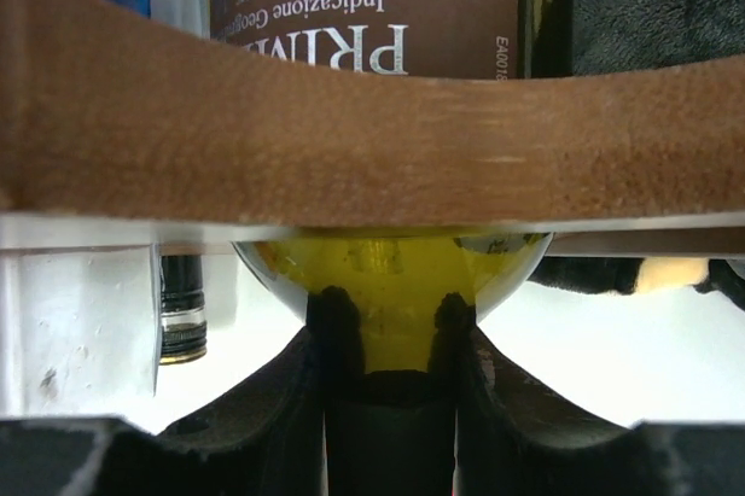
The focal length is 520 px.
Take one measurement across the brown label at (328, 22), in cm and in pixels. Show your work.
Physical span ≈ 6.0 cm
Edge pixels: (211, 22), (517, 22)
Span in pixels = 517 − 211 = 306 px
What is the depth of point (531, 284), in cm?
30.2
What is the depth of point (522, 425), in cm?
7.1
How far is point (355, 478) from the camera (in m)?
0.108
